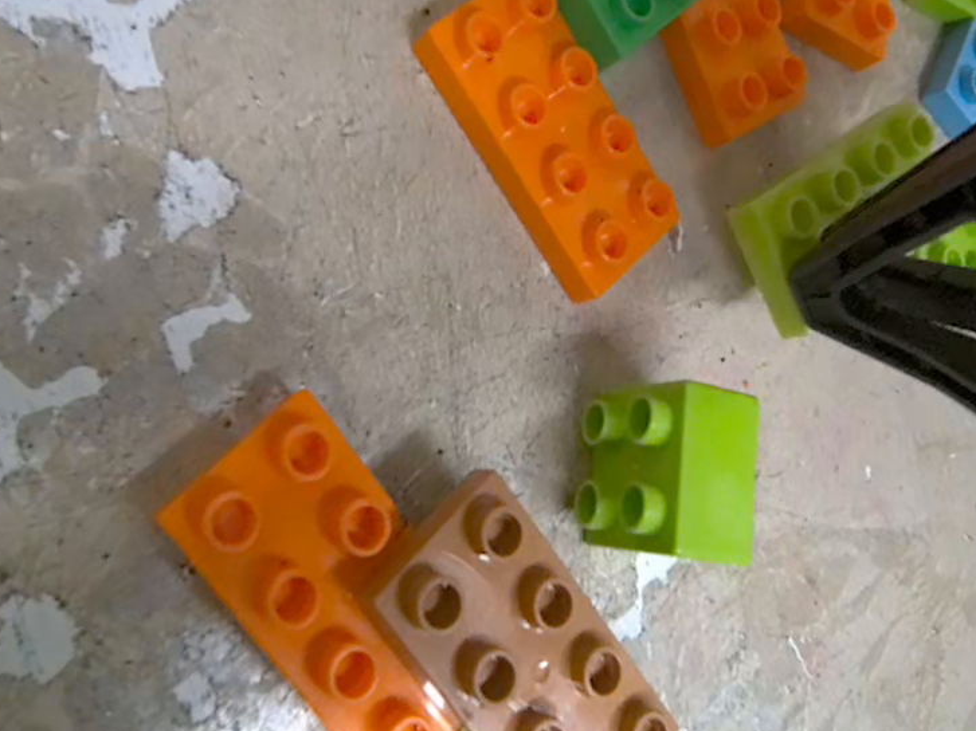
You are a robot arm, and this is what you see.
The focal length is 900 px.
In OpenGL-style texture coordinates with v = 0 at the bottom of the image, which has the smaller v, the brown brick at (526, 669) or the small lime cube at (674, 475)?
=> The brown brick
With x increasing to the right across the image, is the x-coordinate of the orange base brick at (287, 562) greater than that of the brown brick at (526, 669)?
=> No
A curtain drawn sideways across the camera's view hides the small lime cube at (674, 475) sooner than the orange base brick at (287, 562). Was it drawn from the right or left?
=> Right
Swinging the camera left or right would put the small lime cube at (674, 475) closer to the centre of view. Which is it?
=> Right
